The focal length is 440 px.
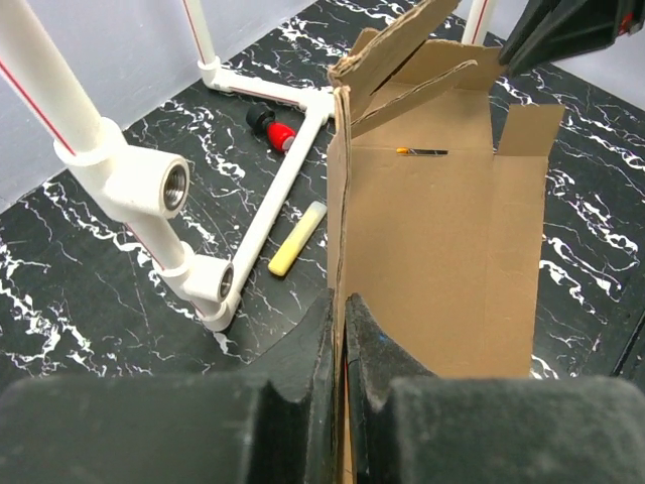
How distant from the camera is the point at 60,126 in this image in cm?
21.7

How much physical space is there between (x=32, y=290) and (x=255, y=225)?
284 millimetres

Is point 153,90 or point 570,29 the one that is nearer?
point 570,29

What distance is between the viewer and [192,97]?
71.5cm

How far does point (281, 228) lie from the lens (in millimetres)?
592

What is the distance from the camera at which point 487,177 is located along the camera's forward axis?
445mm

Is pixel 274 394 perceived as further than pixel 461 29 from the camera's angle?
No

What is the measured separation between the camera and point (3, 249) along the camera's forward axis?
1.908 ft

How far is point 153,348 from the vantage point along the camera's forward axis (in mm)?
514

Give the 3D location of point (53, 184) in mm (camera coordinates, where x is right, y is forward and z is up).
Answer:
(-377, 632, 82)

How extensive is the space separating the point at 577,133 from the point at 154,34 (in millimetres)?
663

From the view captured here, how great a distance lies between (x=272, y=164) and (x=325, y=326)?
22.00 inches

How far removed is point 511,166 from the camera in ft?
1.459

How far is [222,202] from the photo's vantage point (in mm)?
613

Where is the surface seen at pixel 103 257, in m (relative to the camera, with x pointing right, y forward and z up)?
(-0.281, 0.574, -0.020)

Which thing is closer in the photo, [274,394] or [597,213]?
[274,394]

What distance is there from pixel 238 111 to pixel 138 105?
5.86 inches
